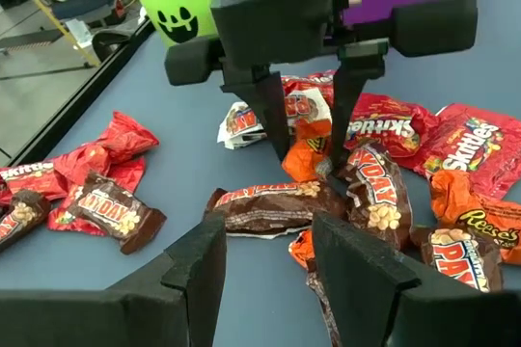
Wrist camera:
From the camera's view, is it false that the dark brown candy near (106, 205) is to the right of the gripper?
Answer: yes
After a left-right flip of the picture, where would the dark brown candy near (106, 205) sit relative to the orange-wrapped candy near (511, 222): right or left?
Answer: right
